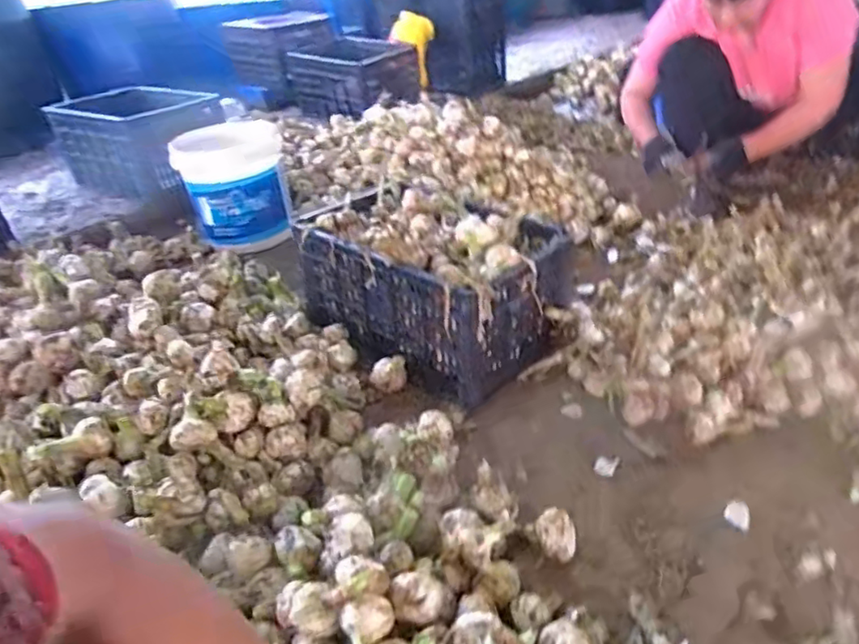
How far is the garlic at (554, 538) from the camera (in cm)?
76.4
